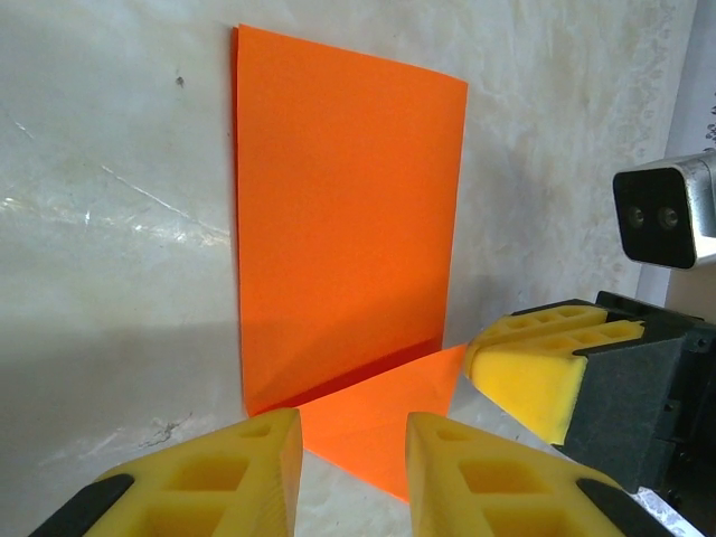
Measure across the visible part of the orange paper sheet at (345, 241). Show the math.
Physical size ≈ 14.1 cm
Edges: (340, 464), (351, 52)
Size in the image = √((351 − 340)² + (464 − 52)²) = 412 px
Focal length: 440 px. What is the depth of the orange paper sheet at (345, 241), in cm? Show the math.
Depth = focal length × physical size ÷ size in the image = 440 × 14.1 ÷ 412 = 15.1 cm
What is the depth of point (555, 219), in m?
0.30
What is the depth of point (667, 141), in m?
0.65
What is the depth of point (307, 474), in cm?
15.1
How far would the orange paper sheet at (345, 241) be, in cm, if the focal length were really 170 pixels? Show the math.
Depth = focal length × physical size ÷ size in the image = 170 × 14.1 ÷ 412 = 5.8 cm
